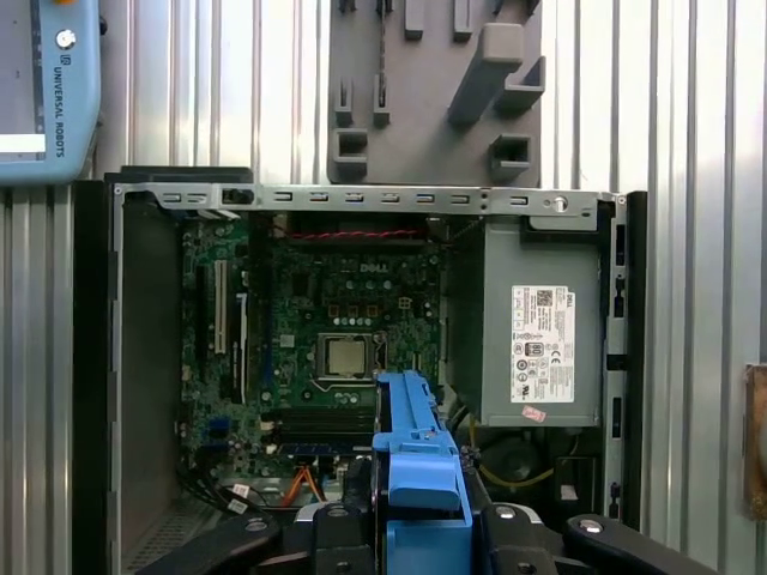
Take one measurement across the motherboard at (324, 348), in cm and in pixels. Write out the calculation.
Actual size ≈ 24.5 cm
Edge pixels: (182, 347), (441, 350)
Size in pixels = √((441 - 182)² + (350 - 347)²) = 259 px
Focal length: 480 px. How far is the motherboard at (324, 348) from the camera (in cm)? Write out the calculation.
Distance from the camera = focal length × actual size / size in pixels = 480 × 24.5 / 259 = 45.4 cm
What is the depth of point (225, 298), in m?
0.435
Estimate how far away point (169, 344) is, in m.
0.413
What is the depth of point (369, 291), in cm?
45.0
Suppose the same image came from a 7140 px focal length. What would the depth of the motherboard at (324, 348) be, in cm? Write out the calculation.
Distance from the camera = focal length × actual size / size in pixels = 7140 × 24.5 / 259 = 675.4 cm
